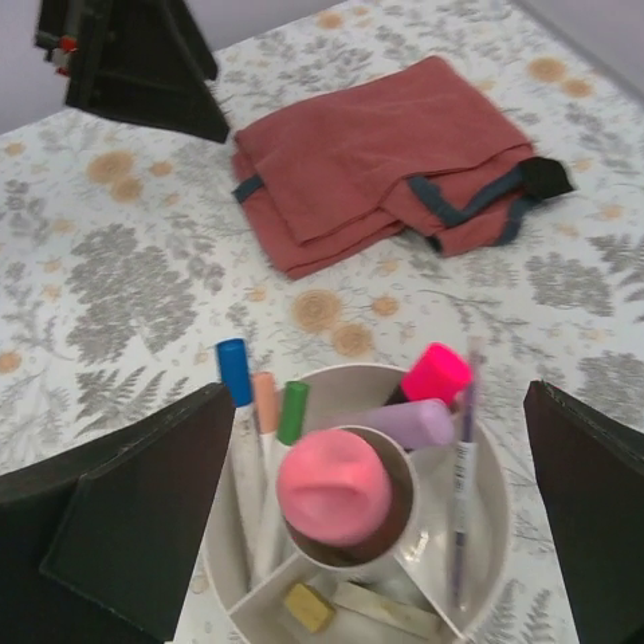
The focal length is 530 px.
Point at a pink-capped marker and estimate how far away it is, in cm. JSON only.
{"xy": [440, 374], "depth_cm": 24.9}
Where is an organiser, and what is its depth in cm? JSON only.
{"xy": [348, 388], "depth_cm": 29.7}
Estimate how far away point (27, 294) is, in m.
0.447
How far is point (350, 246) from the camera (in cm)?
43.2
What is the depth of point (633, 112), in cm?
49.7
